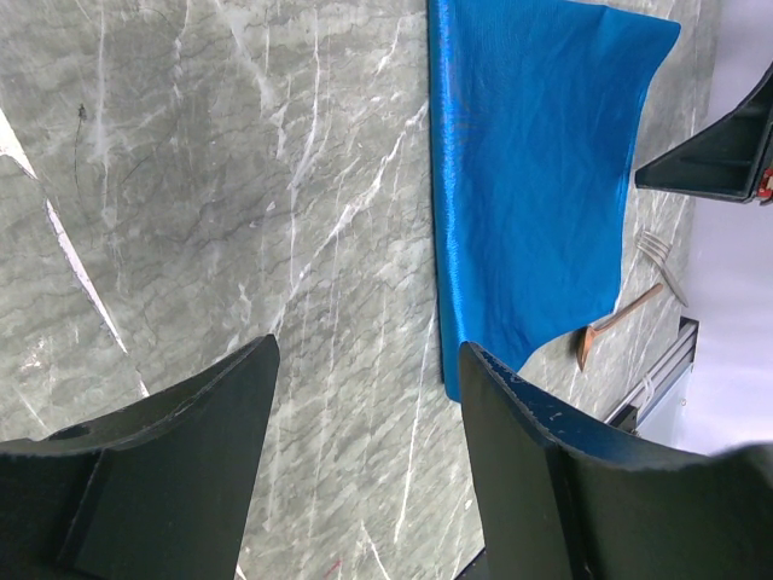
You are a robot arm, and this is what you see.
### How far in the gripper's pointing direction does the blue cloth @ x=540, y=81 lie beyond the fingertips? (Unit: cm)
21.8 centimetres

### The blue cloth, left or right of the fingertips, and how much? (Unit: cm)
Right: 10.3 centimetres

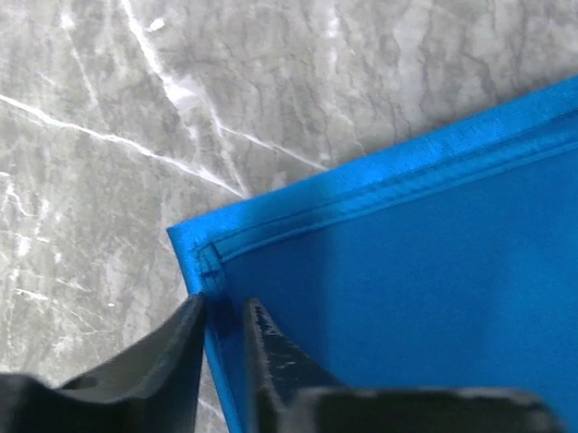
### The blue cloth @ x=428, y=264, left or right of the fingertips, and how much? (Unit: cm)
Right: 6.6 centimetres

